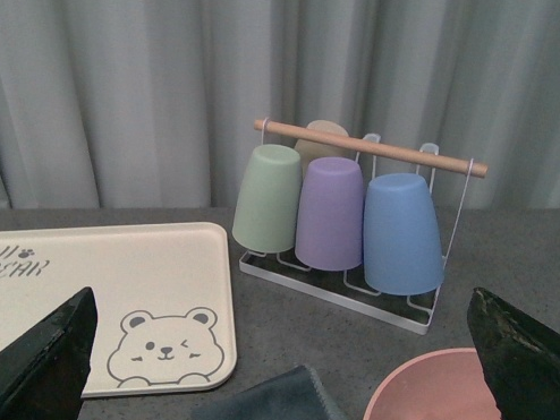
Which side of the image would the green cup at (266,206) move toward on its way to the blue cup at (402,249), the left or the right? -> Right.
Does the hand show up to the right of the purple cup at (332,189) in the frame? True or false? -> False.
Moving the green cup at (266,206) toward the cup rack at (345,289): up or down, as seen in the picture? -> Down.
Judging by the image, which way, down or up, should the purple cup at (332,189) go to reach the cup rack at (345,289)? -> Down.
Judging by the photo, is the cup rack at (345,289) left of the gripper fingertips or right of them? -> Right.
